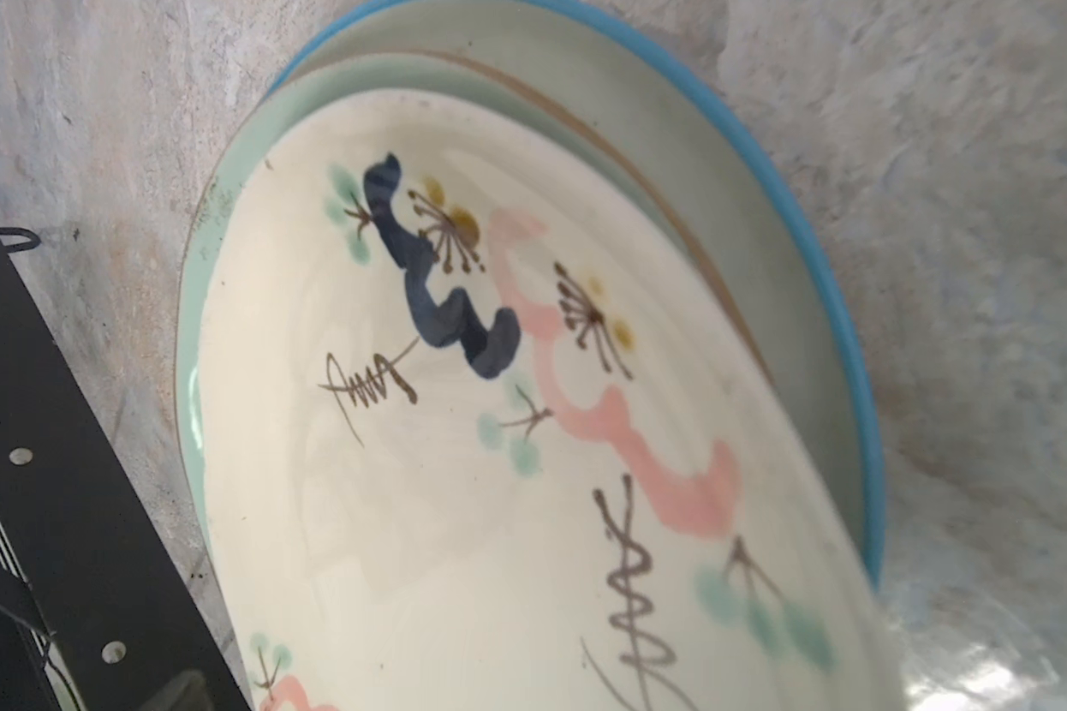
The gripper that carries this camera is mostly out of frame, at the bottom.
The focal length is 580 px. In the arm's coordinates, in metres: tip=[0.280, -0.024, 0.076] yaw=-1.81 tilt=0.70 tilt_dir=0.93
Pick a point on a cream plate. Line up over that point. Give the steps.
Cream plate: at (566, 644)
Going straight down, the gripper lands at: (553, 630)
Offset right in the image ≈ 0.003 m
Offset up in the image ≈ -0.001 m
Image right, in the arm's axes = (cos(yaw), sin(yaw)) = (cos(-1.81), sin(-1.81)) = (-0.237, -0.972)
Image up, in the arm's axes = (-sin(yaw), cos(yaw)) = (0.972, -0.237)
Move = offset right × image right + offset up × image up = 0.003 × (-0.237, -0.972) + (-0.001) × (0.972, -0.237) = (-0.002, -0.003) m
Target = tip + move = (0.280, -0.024) + (-0.002, -0.003) = (0.278, -0.027) m
Distance to move = √((-0.002)² + (-0.003)²) = 0.004 m
Lined up to begin with (within 0.02 m)? 0.004 < 0.02, so yes
